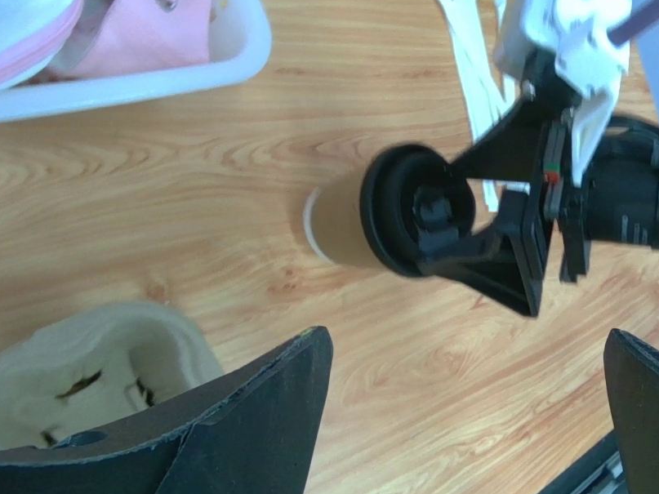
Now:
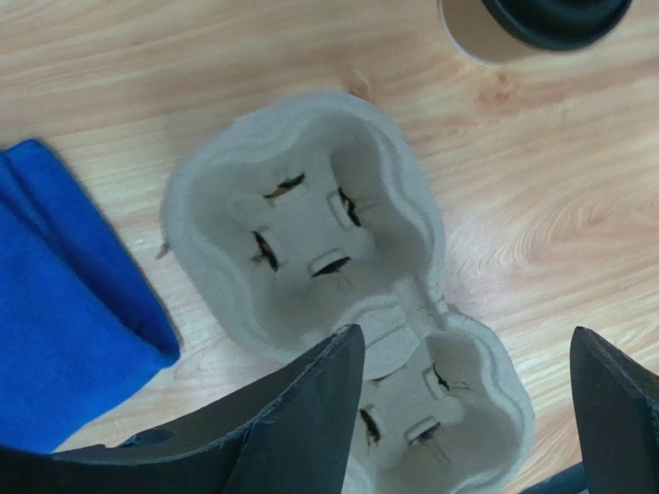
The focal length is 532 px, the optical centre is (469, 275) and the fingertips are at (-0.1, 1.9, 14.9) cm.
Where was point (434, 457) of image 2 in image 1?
out of view
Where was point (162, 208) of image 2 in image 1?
out of view
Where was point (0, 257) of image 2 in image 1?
out of view
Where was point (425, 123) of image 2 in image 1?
[220, 314]
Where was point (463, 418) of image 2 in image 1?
out of view
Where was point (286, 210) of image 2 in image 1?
[79, 407]
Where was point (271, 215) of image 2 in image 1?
[62, 414]
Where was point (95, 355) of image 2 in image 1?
out of view
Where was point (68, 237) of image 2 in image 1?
out of view
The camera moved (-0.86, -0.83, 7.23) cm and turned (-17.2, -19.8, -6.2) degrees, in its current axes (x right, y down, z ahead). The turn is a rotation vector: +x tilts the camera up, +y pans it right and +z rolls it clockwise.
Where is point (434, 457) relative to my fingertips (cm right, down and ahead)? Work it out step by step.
Match in image 1: out of view, so can't triangulate
Depth ≈ 28.7 cm
Right of the camera = (x - centre x) * depth / focal length = (434 - 469) * 28.7 / 532 = -1.9 cm
Down from the camera = (y - centre y) * depth / focal length = (457 - 275) * 28.7 / 532 = 9.8 cm
Offset = (right, down, depth) - fingertips = (-1.9, 9.8, 28.7) - (-0.1, 1.9, 14.9) = (-1.8, 7.9, 13.8) cm
Is that point where the fingertips would close? no
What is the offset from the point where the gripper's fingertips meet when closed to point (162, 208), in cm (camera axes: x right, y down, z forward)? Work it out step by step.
Match in image 1: out of view, so can't triangulate
Depth ≈ 20.3 cm
Right of the camera = (x - centre x) * depth / focal length = (162 - 469) * 20.3 / 532 = -11.7 cm
Down from the camera = (y - centre y) * depth / focal length = (208 - 275) * 20.3 / 532 = -2.6 cm
Offset = (right, down, depth) - fingertips = (-11.7, -2.6, 20.3) - (-0.1, 1.9, 14.9) = (-11.6, -4.5, 5.4) cm
Is that point where the fingertips would close? no
